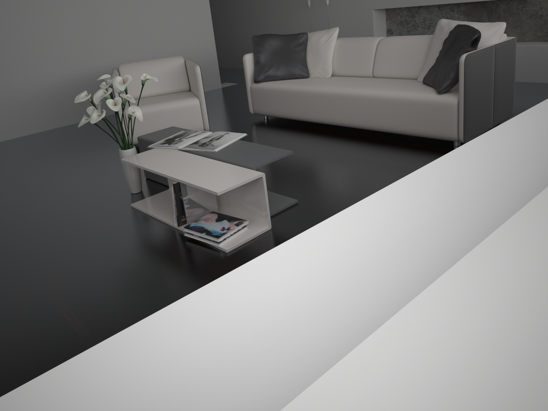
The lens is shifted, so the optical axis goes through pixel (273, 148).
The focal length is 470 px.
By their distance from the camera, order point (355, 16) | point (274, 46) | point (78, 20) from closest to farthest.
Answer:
1. point (274, 46)
2. point (78, 20)
3. point (355, 16)

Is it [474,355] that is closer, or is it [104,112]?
[474,355]

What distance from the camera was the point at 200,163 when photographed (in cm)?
260

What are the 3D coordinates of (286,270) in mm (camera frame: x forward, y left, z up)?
(458, -12, -118)

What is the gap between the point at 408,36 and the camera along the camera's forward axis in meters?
4.06

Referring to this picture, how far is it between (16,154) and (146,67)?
4.86 ft

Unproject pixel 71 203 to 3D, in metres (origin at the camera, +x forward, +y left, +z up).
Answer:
(3.11, 1.34, -0.36)

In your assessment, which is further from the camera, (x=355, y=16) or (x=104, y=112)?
(x=355, y=16)

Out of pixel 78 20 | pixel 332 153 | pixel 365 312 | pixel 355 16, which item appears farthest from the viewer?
pixel 355 16

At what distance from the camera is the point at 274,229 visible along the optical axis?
2.44 m

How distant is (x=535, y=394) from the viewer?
223 millimetres

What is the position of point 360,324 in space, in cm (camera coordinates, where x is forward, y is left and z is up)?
(37, -7, -14)

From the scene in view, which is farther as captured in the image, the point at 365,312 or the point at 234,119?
the point at 234,119

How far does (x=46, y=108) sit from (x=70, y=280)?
3.75m

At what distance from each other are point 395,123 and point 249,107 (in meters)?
1.69

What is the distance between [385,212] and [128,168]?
2.75 meters

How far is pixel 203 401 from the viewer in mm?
316

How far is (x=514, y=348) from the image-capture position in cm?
25

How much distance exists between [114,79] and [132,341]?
8.67 ft

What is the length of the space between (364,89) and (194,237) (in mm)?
1953

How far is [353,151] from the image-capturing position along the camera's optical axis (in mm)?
3486

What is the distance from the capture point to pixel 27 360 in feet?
5.51

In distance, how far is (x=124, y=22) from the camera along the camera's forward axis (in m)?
5.80
